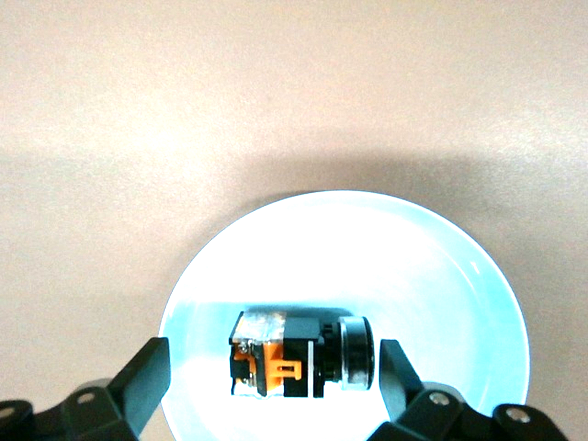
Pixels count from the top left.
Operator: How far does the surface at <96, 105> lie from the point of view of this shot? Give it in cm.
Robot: 17.9cm
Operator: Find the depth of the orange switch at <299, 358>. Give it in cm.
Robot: 16.0cm
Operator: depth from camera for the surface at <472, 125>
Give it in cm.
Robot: 17.6cm
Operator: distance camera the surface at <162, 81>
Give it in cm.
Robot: 17.6cm
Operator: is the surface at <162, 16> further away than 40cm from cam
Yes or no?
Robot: No
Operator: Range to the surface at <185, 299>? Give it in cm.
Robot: 17.9cm
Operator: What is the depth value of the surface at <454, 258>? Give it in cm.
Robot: 17.4cm
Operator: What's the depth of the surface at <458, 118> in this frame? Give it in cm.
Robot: 17.5cm
